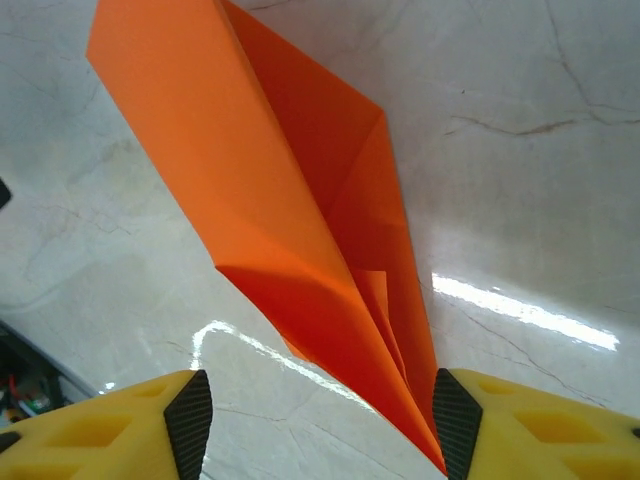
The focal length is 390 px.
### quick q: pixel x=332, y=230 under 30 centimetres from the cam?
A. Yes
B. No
A

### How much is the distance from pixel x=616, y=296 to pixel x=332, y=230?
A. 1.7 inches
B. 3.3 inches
B

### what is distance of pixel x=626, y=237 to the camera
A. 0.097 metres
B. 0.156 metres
A

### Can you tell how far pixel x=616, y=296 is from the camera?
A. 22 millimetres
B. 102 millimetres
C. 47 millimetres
B

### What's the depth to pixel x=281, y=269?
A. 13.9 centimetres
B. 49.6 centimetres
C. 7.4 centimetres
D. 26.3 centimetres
A

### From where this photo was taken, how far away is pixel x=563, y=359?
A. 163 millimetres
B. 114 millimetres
B

